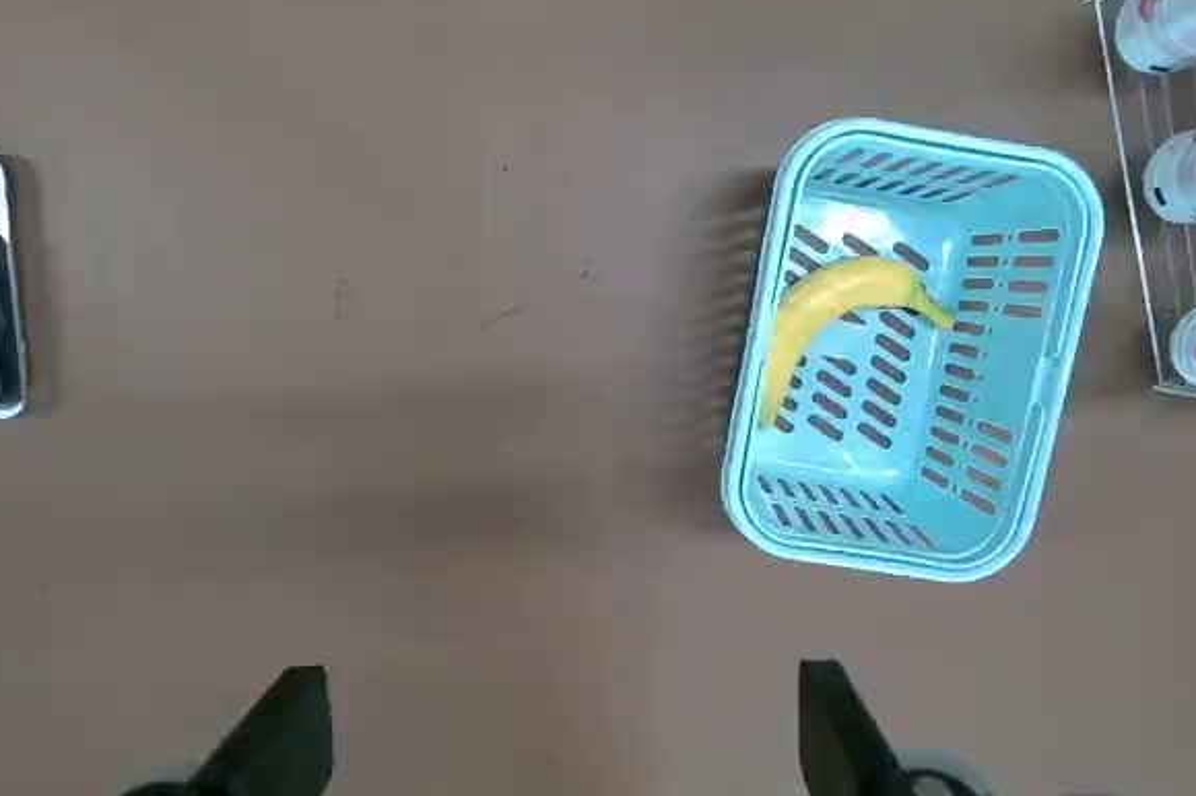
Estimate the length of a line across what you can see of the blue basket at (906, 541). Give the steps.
True span: about 27.8 cm
Edge pixels: (866, 570), (942, 130)
Apparent span = sqrt((942 - 866)^2 + (570 - 130)^2) = 447 px
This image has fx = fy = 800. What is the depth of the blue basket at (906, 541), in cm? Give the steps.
Distance from the camera = focal length * true span / apparent span = 800 * 27.8 / 447 = 49.8 cm
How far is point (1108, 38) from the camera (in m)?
0.607
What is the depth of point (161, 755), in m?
0.683
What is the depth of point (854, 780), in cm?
10.4
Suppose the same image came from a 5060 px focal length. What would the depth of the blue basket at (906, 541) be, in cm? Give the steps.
Distance from the camera = focal length * true span / apparent span = 5060 * 27.8 / 447 = 314.7 cm
